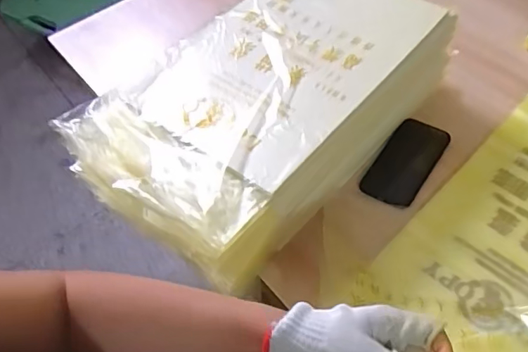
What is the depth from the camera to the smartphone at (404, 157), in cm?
72.2
